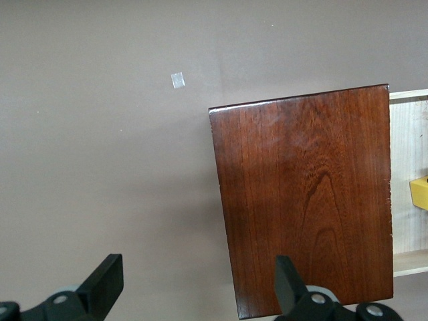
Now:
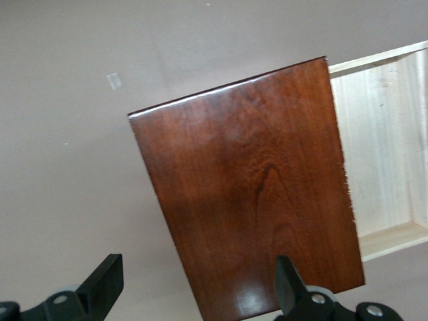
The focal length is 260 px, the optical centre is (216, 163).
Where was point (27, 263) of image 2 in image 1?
[61, 238]
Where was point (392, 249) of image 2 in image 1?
[418, 270]
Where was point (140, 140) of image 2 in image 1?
[216, 132]
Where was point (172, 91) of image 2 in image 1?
[226, 96]
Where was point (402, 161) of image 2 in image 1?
out of view
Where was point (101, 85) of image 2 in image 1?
[164, 82]
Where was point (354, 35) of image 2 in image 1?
[397, 71]
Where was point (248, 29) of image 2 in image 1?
[304, 52]
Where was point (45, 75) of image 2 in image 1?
[115, 66]
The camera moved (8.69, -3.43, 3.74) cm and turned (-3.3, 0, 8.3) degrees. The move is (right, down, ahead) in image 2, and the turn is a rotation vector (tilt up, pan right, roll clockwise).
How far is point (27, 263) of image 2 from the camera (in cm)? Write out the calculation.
Same point in image 1: (61, 238)
Lens distortion: small
Without the rotation = (61, 238) rotated by (3.3, 0, -8.3) degrees = (75, 243)
Shift in x = 75 - 27 = 48 px
Pixels from centre = 75 - 216 = -141 px
Depth = (focal length * move right - pixels from centre * move ahead) / shift = (260 * 8.69 - (-141) * 3.74) / 48 = (2259.4 - (-527.34)) / 48 = 2786.74 / 48 = 58.1 cm
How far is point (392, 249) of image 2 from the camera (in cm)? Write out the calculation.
Same point in image 1: (418, 270)
Lens distortion: small
Without the rotation = (418, 270) rotated by (3.3, 0, -8.3) degrees = (426, 224)
Shift in x = 426 - 392 = 34 px
Pixels from centre = 426 - 216 = 210 px
Depth = (focal length * move right - pixels from centre * move ahead) / shift = (260 * 8.69 - 210 * 3.74) / 34 = (2259.4 - 785.4) / 34 = 1474 / 34 = 43.4 cm
